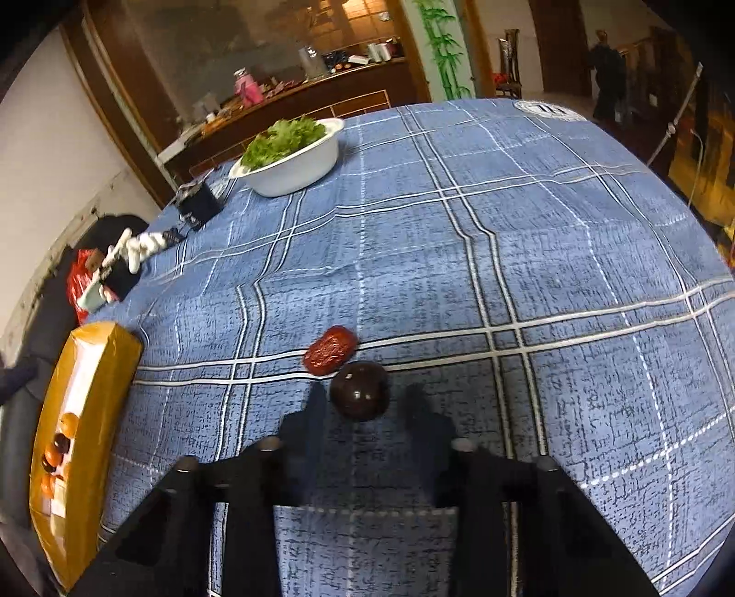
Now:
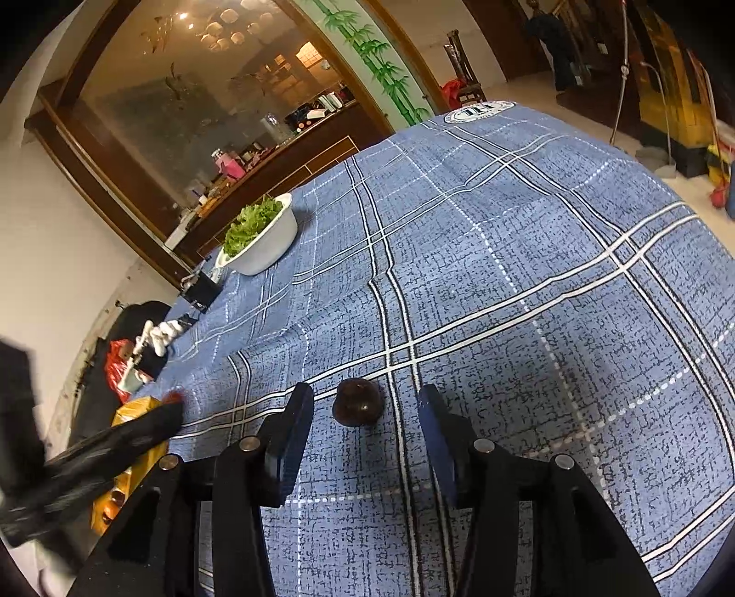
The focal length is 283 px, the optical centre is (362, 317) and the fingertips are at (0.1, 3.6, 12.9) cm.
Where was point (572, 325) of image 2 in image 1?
[662, 352]
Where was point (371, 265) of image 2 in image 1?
[451, 221]
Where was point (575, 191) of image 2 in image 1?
[660, 229]
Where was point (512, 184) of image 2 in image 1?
[604, 196]
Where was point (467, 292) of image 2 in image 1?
[572, 287]
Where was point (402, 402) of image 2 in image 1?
[510, 397]
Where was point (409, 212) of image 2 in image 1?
[491, 180]
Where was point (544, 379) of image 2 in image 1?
[642, 396]
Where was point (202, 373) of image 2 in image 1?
[192, 303]
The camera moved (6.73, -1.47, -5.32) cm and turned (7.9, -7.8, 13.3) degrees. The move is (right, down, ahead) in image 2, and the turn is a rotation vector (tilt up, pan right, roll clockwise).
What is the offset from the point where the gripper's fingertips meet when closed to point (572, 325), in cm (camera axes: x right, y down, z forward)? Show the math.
Match in image 1: (662, 352)
Lens distortion: too large to triangulate
Depth: about 11.4 cm
Right of the camera: about 10.6 cm
Down from the camera: about 0.4 cm
From the fingertips = (right, down, depth) - fingertips = (10.6, 0.4, 11.4) - (0.1, 3.6, 12.9) = (10.5, -3.2, -1.5) cm
Would the fingertips close on that exact spot? no
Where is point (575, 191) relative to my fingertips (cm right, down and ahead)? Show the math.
Match in image 1: (660, 229)
Lens distortion: too large to triangulate
Depth: about 14.9 cm
Right of the camera: about 15.7 cm
Down from the camera: about -9.3 cm
From the fingertips = (right, down, depth) - fingertips = (15.7, -9.3, 14.9) - (0.1, 3.6, 12.9) = (15.6, -12.9, 2.0) cm
Would the fingertips close on that exact spot? no
